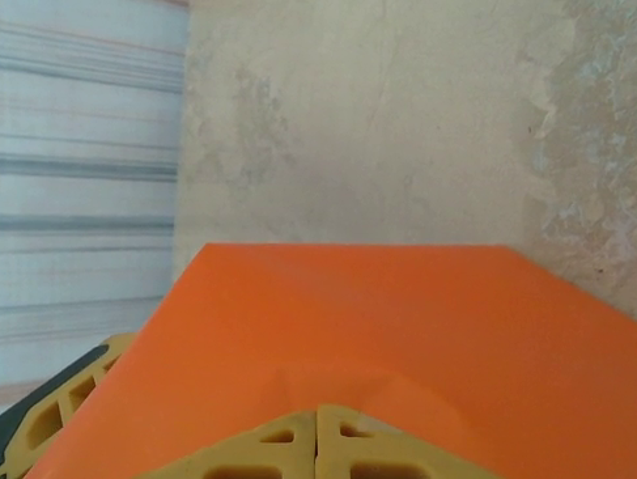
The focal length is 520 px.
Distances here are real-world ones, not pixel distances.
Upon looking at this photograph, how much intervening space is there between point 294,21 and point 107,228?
400 mm

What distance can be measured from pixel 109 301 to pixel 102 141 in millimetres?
214

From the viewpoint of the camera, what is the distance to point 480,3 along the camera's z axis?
0.833 feet

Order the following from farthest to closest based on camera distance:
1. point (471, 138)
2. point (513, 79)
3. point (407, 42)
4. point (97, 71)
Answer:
point (97, 71), point (407, 42), point (471, 138), point (513, 79)

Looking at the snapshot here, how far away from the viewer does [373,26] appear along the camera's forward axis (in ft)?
1.06

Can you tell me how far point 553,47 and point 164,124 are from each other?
54.2 cm

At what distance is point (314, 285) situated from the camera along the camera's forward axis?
15.4 centimetres

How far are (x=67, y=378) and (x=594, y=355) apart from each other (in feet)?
0.52

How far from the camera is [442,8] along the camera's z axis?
0.27m

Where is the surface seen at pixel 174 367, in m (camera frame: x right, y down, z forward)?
(-0.035, 0.031, 0.125)

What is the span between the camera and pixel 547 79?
225 millimetres

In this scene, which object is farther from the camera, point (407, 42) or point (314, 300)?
point (407, 42)

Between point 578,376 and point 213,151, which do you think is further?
point 213,151

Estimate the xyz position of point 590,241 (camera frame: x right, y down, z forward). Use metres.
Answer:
(0.111, 0.001, 0.210)

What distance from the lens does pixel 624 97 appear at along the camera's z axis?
0.649 ft

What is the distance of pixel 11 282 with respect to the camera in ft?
2.05

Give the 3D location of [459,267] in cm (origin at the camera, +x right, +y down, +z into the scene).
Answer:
(5.5, 1.1, 20.2)

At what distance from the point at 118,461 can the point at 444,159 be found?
219 mm

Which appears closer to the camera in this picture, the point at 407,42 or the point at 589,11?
the point at 589,11

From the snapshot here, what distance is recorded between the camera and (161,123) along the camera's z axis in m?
0.67

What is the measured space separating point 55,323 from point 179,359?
2.057ft

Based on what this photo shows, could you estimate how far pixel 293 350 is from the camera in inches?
4.91

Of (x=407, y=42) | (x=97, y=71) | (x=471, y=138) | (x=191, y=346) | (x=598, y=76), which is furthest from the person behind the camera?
(x=97, y=71)
